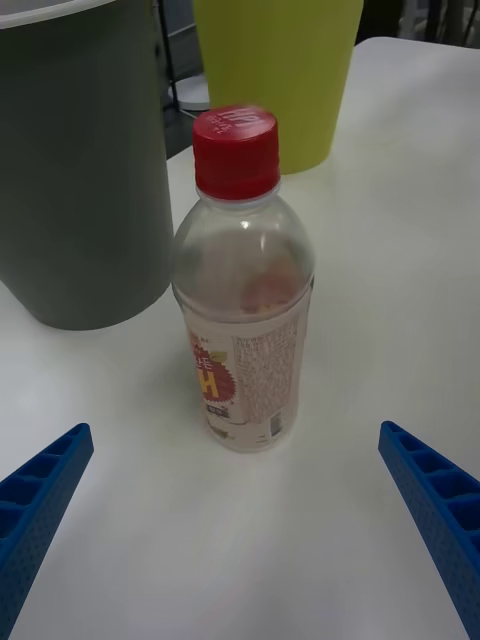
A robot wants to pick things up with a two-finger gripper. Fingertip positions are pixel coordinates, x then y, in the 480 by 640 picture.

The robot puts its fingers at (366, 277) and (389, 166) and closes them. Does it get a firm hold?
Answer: No

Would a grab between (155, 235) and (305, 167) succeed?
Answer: Yes

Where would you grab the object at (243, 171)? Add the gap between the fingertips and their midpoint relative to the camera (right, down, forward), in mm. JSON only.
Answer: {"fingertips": [[177, 206], [299, 213]], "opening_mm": 48, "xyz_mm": [-1, -43, 150]}

